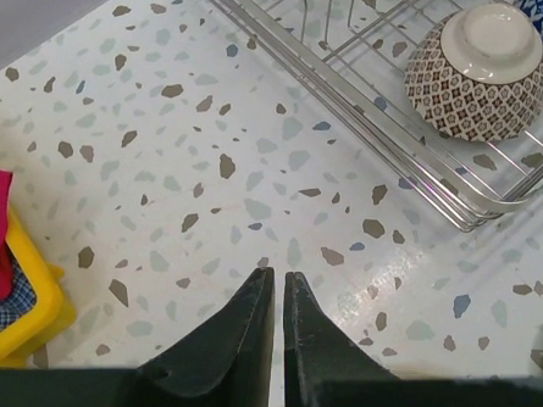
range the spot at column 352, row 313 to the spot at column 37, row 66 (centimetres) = 40.2
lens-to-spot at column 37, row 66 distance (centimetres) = 50.2
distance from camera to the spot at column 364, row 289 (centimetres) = 36.3
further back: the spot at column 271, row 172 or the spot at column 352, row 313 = spot at column 271, row 172
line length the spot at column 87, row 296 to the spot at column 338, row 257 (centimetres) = 20.5
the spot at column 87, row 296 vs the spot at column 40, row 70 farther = spot at column 40, row 70
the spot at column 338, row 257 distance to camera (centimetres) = 37.5
